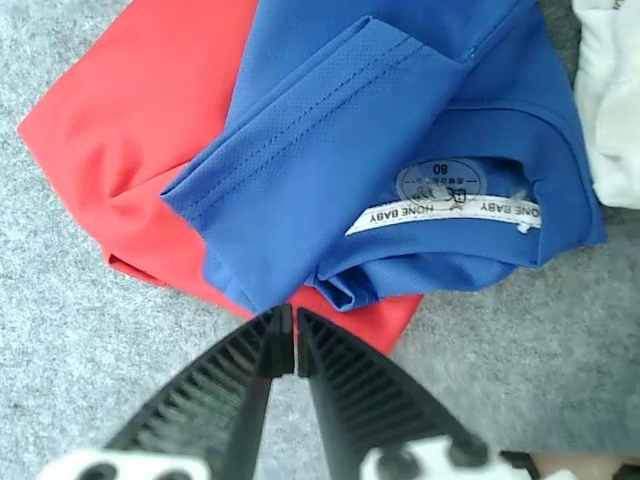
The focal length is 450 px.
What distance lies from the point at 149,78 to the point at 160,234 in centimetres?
6.7

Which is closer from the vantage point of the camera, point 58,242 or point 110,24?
point 110,24

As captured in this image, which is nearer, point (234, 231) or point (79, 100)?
point (234, 231)

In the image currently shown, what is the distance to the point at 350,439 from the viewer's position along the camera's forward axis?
0.269 feet

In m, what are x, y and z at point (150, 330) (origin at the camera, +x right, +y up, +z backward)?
(-0.093, -0.049, -0.250)

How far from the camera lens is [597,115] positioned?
7.47 inches

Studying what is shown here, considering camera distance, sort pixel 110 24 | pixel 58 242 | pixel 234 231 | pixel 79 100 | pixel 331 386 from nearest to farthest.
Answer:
pixel 331 386 → pixel 234 231 → pixel 79 100 → pixel 110 24 → pixel 58 242

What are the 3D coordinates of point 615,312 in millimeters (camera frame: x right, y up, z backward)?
(132, -32, -201)

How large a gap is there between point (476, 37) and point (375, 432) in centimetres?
15.2

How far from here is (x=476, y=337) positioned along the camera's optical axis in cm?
21.4

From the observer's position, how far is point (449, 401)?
0.220 m

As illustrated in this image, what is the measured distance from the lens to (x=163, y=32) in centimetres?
19.2

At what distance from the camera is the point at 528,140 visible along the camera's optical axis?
17.9cm

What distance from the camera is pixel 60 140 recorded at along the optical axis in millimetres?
207

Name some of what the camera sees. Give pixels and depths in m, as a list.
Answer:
- red shirt (120,151): 0.201 m
- blue shirt (400,99): 0.167 m

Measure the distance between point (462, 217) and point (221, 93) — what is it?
113mm

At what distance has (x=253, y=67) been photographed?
6.68 inches

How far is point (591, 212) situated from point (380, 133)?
92 millimetres
